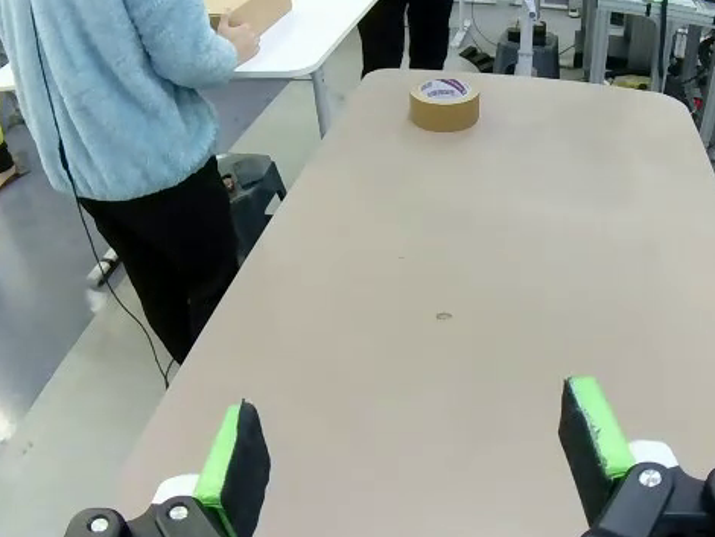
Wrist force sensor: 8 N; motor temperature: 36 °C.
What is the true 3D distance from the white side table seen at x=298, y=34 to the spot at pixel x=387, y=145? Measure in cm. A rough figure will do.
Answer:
60
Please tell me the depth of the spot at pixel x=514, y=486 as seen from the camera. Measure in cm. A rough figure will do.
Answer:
41
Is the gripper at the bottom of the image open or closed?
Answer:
It is open.
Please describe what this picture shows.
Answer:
The picture shows a roll of tape on a beige table in front of an open gripper with green and black fingers, while people stand nearby in a room containing other tables and equipment.
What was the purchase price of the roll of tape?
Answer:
The photo cannot show its price.
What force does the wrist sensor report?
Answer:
It reports 8 N.
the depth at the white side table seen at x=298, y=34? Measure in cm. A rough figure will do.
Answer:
122
